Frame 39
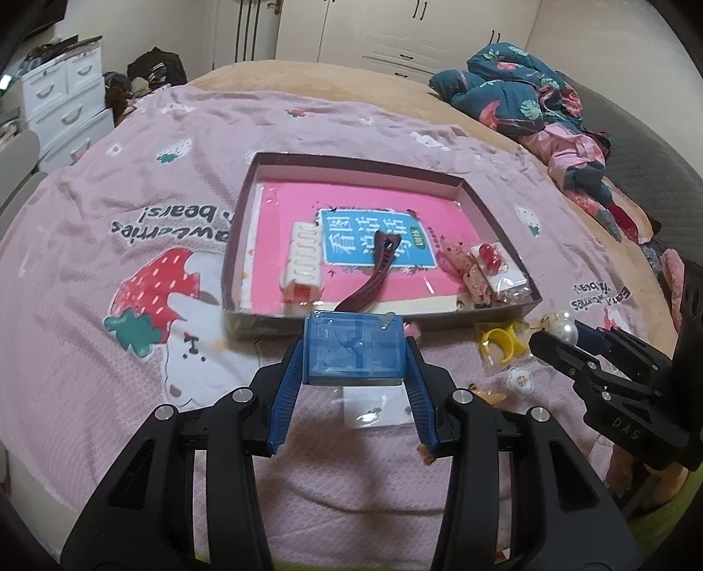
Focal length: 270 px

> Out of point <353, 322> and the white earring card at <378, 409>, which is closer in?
Point <353, 322>.
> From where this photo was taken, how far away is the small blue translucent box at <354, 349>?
0.105 metres.
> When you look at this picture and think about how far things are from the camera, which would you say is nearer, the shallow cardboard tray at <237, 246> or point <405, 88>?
The shallow cardboard tray at <237, 246>.
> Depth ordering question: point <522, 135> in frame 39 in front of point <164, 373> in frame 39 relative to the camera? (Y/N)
N.
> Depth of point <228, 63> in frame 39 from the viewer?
2.072 metres.
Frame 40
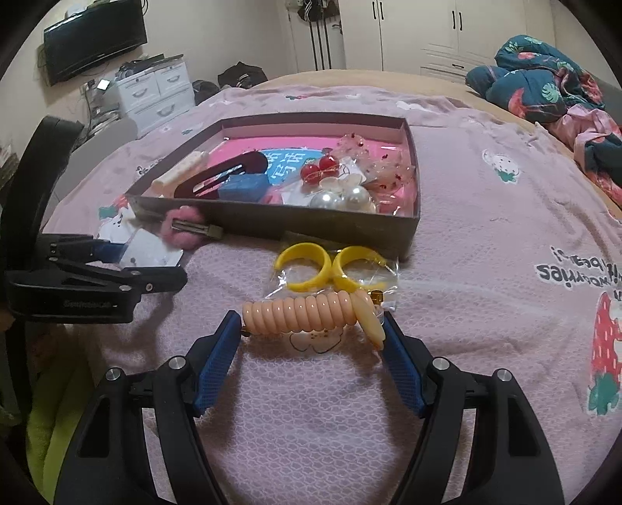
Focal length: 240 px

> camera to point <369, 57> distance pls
1.770 metres.
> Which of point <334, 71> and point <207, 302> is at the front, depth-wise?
Point <207, 302>.
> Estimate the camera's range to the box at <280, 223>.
0.168 metres.
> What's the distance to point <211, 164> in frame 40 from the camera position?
0.303 metres.
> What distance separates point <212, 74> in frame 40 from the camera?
1.637 metres.
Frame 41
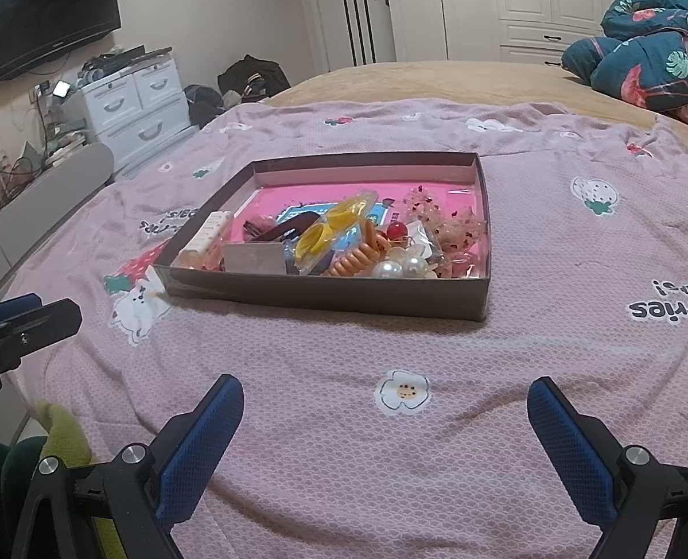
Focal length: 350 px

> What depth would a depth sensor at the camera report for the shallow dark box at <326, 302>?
0.265 metres.
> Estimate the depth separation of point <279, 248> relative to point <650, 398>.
0.140 metres.
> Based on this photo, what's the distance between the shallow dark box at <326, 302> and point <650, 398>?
0.237 metres.
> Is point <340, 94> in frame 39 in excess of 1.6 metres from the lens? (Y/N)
N.
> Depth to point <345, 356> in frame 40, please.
0.114 metres.
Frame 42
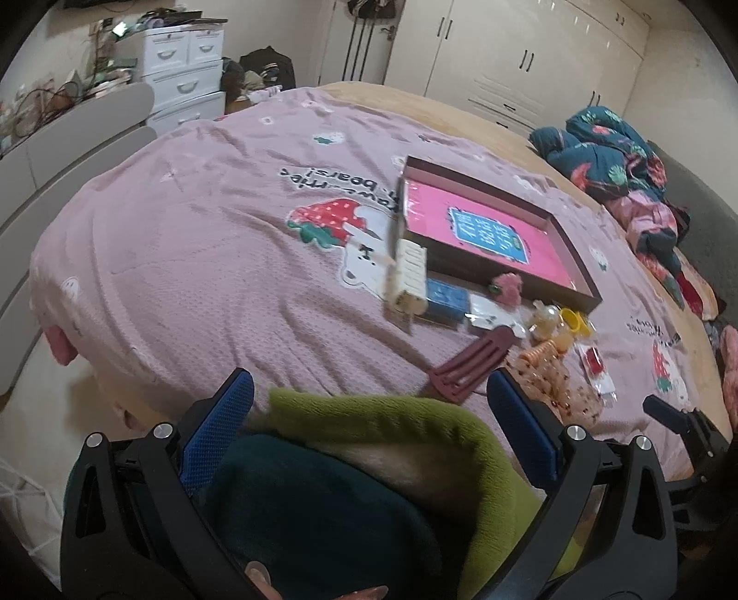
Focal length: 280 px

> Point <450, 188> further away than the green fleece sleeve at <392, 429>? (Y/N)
Y.
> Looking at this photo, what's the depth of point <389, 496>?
0.143 metres.
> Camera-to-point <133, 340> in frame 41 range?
0.282 metres.
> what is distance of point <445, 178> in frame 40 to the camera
0.217 metres.
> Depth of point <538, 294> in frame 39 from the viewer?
0.244 metres.
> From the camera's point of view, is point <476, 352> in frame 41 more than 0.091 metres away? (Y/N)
Y.
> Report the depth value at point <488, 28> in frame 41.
1.882 metres.
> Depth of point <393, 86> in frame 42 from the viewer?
2.137 metres.
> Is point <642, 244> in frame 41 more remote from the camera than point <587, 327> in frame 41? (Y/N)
Y.
